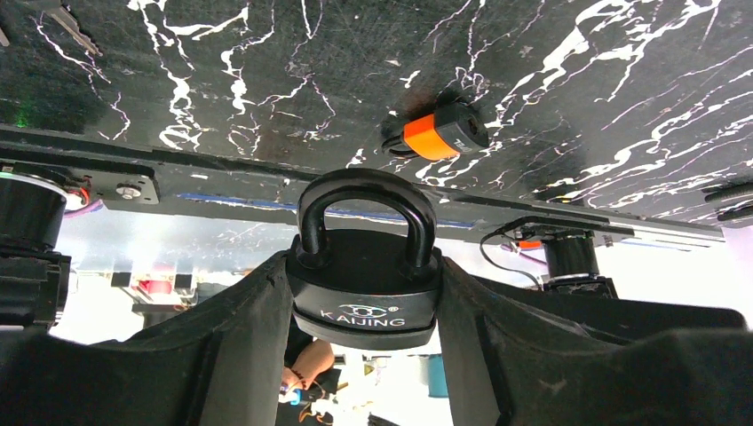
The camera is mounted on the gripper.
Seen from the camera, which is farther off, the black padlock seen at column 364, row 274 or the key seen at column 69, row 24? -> The key.
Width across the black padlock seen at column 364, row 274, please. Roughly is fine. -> ~53 millimeters.
